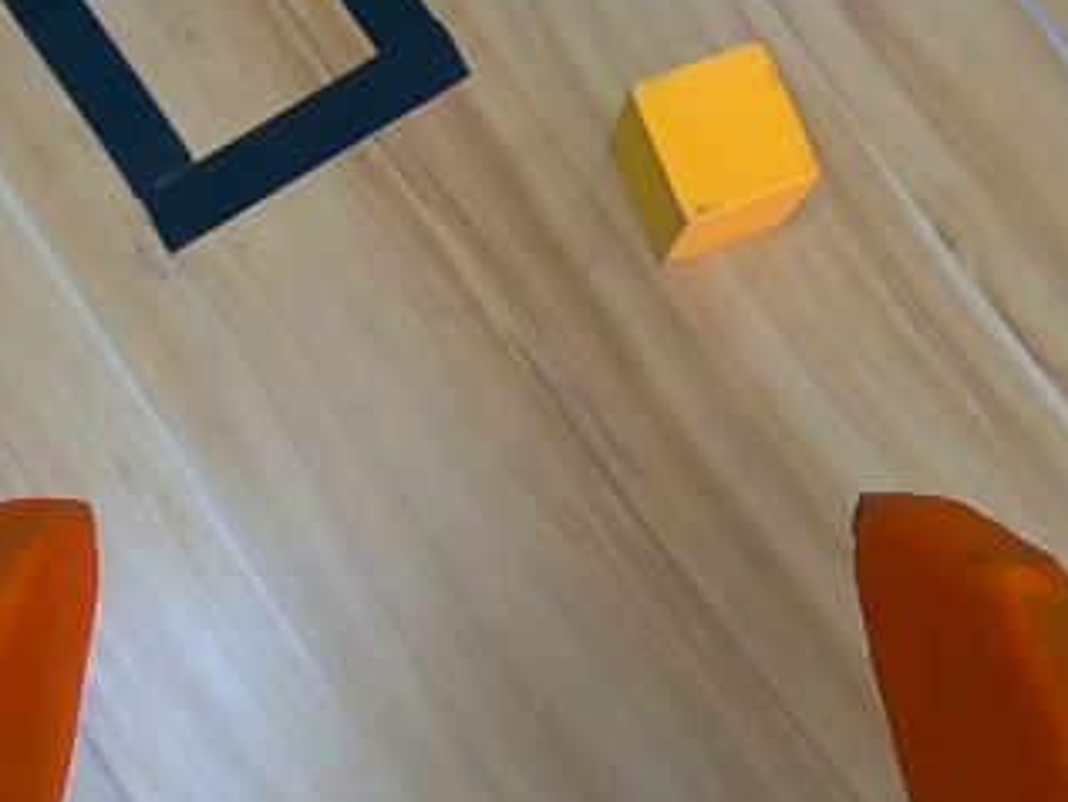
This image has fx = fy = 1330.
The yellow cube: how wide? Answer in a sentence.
It's about 4.7 centimetres across.
